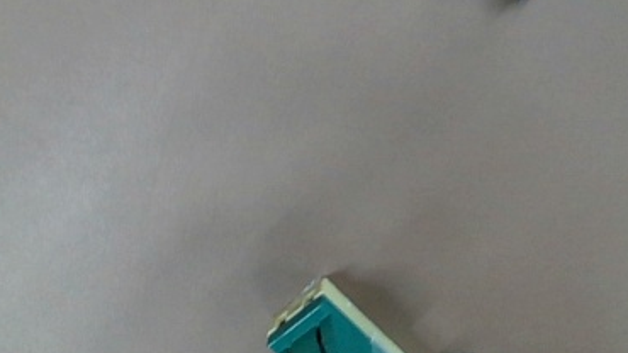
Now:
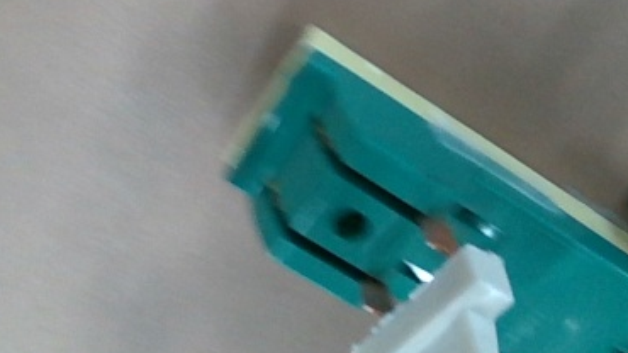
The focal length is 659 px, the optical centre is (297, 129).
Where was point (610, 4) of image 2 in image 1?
[464, 297]
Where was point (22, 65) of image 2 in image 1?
[168, 256]
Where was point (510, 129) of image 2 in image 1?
[408, 341]
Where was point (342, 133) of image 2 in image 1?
[329, 344]
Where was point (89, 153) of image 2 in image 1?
[189, 305]
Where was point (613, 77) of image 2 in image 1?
[461, 328]
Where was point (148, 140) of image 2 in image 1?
[223, 306]
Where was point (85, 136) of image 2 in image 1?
[190, 296]
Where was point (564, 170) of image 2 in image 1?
out of view
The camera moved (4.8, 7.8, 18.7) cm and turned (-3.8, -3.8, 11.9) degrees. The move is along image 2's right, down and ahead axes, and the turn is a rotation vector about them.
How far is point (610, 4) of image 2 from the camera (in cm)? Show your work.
In image 1: (464, 297)
Lens distortion: small
Corrected for the turn = (464, 297) rotated by (3.8, 3.8, -11.9) degrees = (536, 212)
Disparity in y = 212 − 4 = 208 px
Pixels from centre = 212 − 129 = 83 px
Depth = (focal length × move down − pixels from centre × move ahead) ÷ disparity = (659 × 7.8 − 83 × 18.7) ÷ 208 = (5140.2 − 1552.1) ÷ 208 = 3588.1 ÷ 208 = 17.3 cm
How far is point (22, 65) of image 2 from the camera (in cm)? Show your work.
In image 1: (168, 256)
Lens distortion: small
Corrected for the turn = (168, 256) rotated by (3.8, 3.8, -11.9) degrees = (238, 229)
Disparity in x = 238 − 22 = 216 px
Pixels from centre = 238 − 297 = -59 px
Depth = (focal length × move right − pixels from centre × move ahead) ÷ disparity = (659 × 4.8 − (-59) × 18.7) ÷ 216 = (3163.2 − (-1103.3)) ÷ 216 = 4266.5 ÷ 216 = 19.8 cm
